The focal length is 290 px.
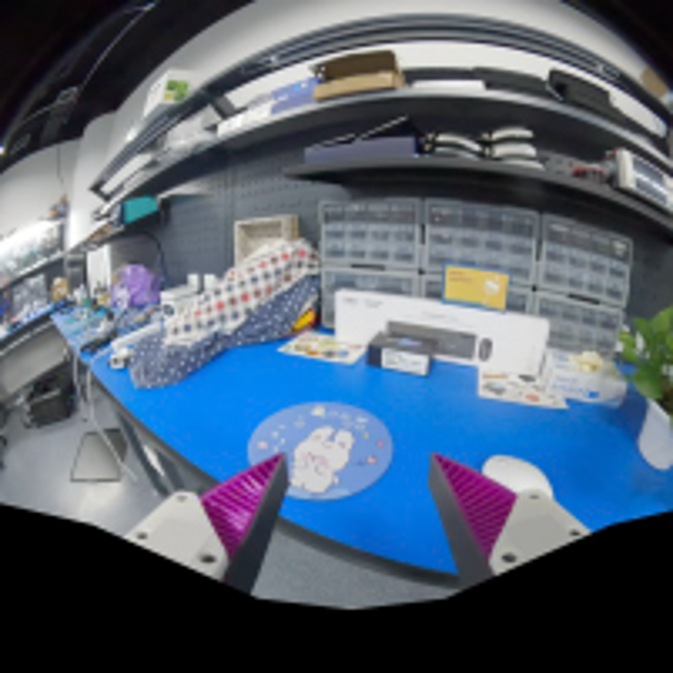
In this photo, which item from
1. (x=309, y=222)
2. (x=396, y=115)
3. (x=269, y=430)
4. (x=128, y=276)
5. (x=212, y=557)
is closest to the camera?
(x=212, y=557)

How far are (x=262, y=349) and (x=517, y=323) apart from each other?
2.053 feet

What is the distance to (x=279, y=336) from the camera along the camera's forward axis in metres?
0.80

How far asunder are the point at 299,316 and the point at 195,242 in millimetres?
851

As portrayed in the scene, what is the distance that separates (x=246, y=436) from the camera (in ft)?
1.41

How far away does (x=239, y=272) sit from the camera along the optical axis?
85.1 cm

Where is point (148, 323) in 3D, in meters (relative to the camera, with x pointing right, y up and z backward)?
(-0.731, 0.056, -0.967)

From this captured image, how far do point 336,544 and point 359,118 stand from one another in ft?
3.38

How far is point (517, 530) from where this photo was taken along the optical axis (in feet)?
0.21

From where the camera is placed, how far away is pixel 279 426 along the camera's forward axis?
1.480 feet

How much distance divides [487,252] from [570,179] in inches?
11.40

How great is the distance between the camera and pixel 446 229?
0.62 m

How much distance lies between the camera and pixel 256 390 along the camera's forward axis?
1.854 feet

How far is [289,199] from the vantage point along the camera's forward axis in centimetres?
97.2

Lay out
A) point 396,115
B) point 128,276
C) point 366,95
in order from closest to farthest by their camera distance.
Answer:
point 366,95
point 396,115
point 128,276

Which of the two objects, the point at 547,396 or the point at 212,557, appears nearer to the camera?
the point at 212,557

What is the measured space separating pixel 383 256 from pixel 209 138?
0.89m

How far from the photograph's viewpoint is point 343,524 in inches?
11.09

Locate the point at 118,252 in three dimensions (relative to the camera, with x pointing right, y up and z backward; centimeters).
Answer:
(-183.6, 70.9, -185.4)

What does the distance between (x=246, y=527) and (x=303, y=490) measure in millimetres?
271

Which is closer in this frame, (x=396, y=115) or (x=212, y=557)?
(x=212, y=557)

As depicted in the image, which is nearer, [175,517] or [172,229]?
[175,517]

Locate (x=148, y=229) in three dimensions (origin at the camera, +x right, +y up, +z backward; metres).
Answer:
(-1.201, 0.684, -1.482)
